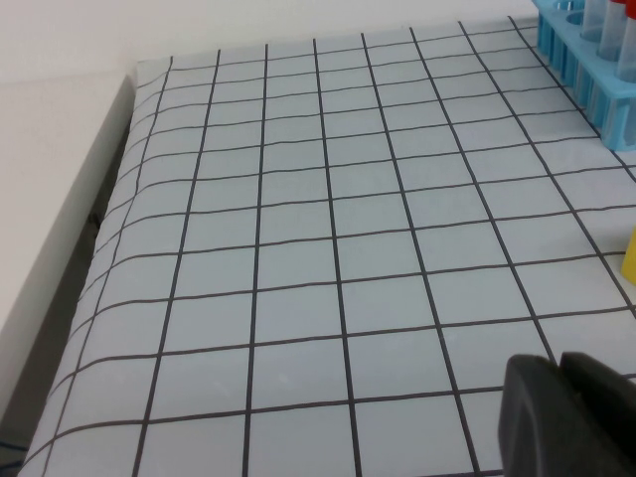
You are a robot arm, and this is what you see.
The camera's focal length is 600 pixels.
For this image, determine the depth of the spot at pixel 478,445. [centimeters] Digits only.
25.2

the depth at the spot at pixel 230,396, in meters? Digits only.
0.284

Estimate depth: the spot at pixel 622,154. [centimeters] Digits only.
40.1

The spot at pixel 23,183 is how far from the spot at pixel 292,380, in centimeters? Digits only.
31.6

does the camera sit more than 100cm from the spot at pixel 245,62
No

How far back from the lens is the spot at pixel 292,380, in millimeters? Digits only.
287

